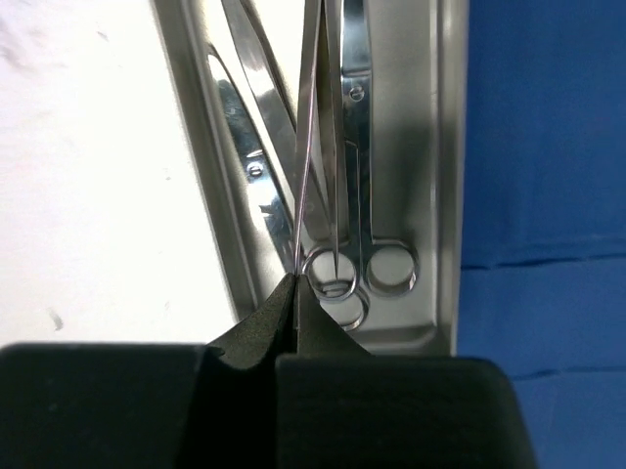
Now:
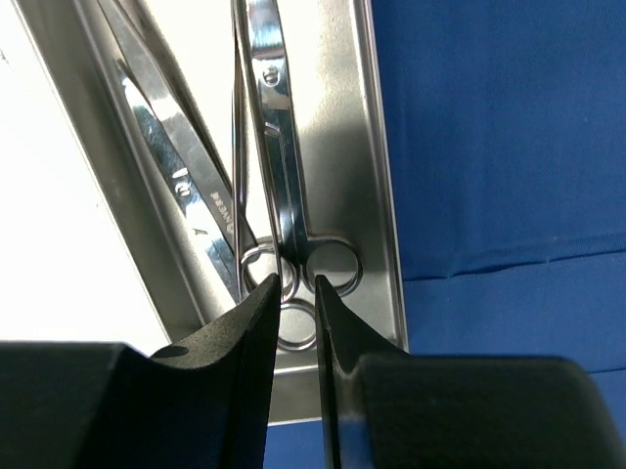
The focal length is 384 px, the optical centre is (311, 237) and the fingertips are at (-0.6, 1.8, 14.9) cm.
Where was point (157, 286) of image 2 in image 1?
[227, 262]
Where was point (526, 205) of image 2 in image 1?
[572, 204]
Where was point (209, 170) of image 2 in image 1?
[293, 151]
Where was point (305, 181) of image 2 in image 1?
[375, 184]
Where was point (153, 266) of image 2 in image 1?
[223, 240]
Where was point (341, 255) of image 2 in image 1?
[400, 256]
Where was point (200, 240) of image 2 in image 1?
[264, 218]
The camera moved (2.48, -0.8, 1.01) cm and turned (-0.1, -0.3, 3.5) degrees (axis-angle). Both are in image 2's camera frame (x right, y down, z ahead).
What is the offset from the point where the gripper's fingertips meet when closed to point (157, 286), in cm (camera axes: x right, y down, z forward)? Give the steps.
In image 1: (227, 262)
Lens distortion: small
With the camera's turn undone = (227, 262) rotated by (0.1, 0.3, -3.5) degrees = (231, 266)
Shift in x = 231 − 157 = 74 px
Pixels from centre = 231 − 311 = -80 px
Depth = (focal length × move right − pixels from centre × move ahead) / shift = (384 × 2.48 − (-80) × 1.01) / 74 = (952.32 − (-80.8)) / 74 = 1033.12 / 74 = 14.0 cm
Right of the camera = (x − centre x) × depth / focal length = (157 − 311) × 14.0 / 384 = -5.6 cm
Down from the camera = (y − centre y) × depth / focal length = (286 − 237) × 14.0 / 384 = 1.8 cm
From the fingertips = (right, down, depth) − fingertips = (-5.6, 1.8, 14.0) − (-0.6, 1.8, 14.9) = (-5.0, 0.0, -0.9) cm
If I closed now, would that point be between the fingertips? maybe
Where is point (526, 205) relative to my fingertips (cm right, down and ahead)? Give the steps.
In image 1: (572, 204)
Lens distortion: small
With the camera's turn undone = (572, 204) rotated by (0.1, 0.3, -3.5) degrees = (572, 187)
Shift in x = 572 − 526 = 46 px
Pixels from centre = 572 − 311 = 261 px
Depth = (focal length × move right − pixels from centre × move ahead) / shift = (384 × 2.48 − 261 × 1.01) / 46 = (952.32 − 263.61) / 46 = 688.71 / 46 = 15.0 cm
Right of the camera = (x − centre x) × depth / focal length = (526 − 311) × 15.0 / 384 = 8.4 cm
Down from the camera = (y − centre y) × depth / focal length = (205 − 237) × 15.0 / 384 = -1.2 cm
From the fingertips = (right, down, depth) − fingertips = (8.4, -1.2, 15.0) − (-0.6, 1.8, 14.9) = (9.0, -3.0, 0.1) cm
If I closed now, would that point be between the fingertips? no
